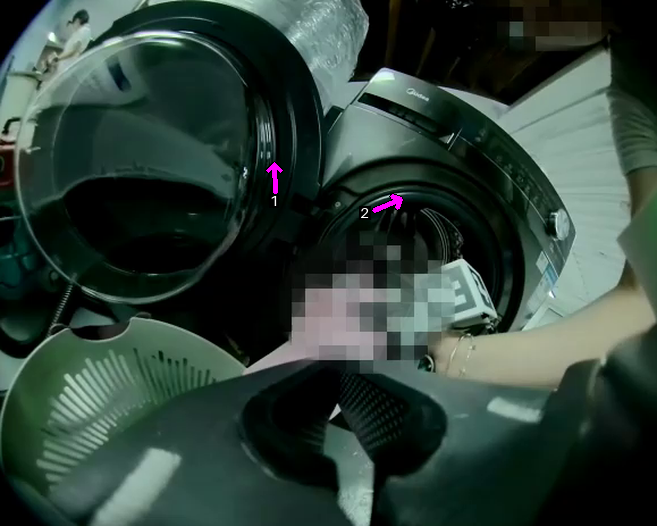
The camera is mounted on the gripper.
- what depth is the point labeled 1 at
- Roughly 19.7 cm.
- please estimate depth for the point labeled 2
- About 27.6 cm.
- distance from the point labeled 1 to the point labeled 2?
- The distance is about 20.9 cm.
